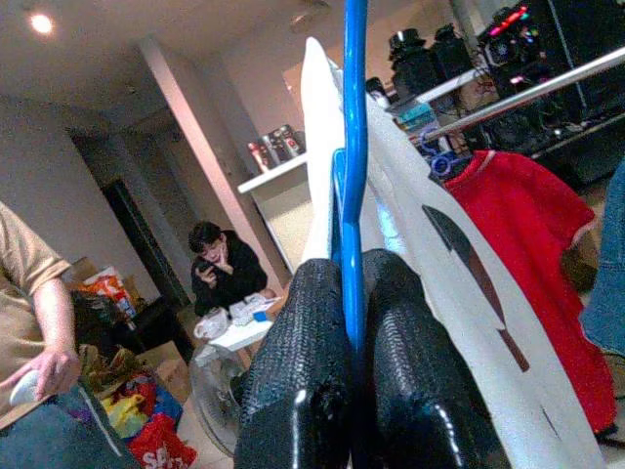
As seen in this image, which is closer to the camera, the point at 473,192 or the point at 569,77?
the point at 569,77

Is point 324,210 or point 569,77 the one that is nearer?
point 324,210

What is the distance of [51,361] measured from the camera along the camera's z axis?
0.738 m

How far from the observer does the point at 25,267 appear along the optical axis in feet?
2.852

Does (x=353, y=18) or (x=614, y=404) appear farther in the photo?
(x=614, y=404)

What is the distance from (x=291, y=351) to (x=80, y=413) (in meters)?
1.032

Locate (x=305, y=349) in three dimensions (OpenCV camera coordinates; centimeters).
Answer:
(-0.1, 1.9, 6.2)

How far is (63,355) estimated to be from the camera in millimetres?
764

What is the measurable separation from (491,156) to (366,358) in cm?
89.0

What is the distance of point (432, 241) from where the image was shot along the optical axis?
0.155m

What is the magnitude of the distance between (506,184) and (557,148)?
353mm

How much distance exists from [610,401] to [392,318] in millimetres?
1126

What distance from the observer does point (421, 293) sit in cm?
7.8

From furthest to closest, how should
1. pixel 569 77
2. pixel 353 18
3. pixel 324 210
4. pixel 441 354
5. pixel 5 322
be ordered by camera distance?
1. pixel 5 322
2. pixel 569 77
3. pixel 324 210
4. pixel 353 18
5. pixel 441 354

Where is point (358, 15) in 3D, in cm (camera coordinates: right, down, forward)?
(1.0, -4.5, 8.2)

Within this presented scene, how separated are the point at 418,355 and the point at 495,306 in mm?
136

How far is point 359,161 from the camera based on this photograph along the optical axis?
0.268ft

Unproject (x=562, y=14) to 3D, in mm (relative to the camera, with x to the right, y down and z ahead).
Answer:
(677, -581, 1056)

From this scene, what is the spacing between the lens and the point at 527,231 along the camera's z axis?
85.9 centimetres

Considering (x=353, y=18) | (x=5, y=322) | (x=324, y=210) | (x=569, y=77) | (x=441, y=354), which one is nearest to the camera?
(x=441, y=354)

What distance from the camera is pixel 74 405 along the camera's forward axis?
86.6 centimetres

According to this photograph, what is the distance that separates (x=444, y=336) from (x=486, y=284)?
5.12 inches

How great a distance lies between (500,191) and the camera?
861mm
